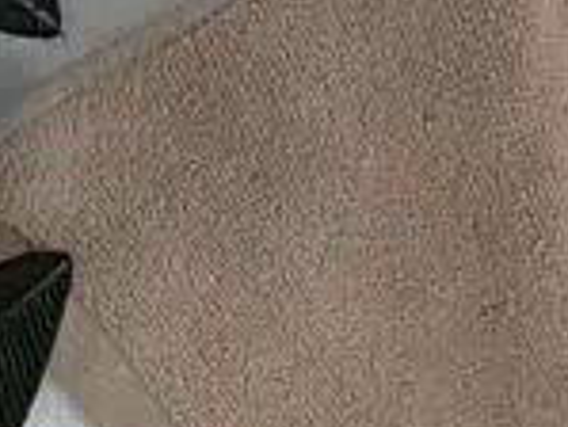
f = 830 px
Q1. If I'm looking through this camera, how far away is the point at (165, 394)? Roughly is fine.
A1. 22cm

Q2. Estimate, in the real 3D scene, the distance from the point at (432, 291) to the point at (238, 345). Roughly is fine.
A2. 6cm

Q3. Range to the point at (238, 345)? Roughly is fine.
A3. 22cm

Q4. What distance separates the point at (348, 257) from the camera? Roughly is fine.
A4. 24cm

Q5. How much distance lies between the point at (51, 154) and the point at (348, 257), point to point? Roughly is fine.
A5. 9cm

Q6. which is nearer, the point at (51, 154) or the point at (524, 181)
A6. The point at (51, 154)

Q7. Depth to the point at (261, 268), please. Roughly is fine.
A7. 22cm

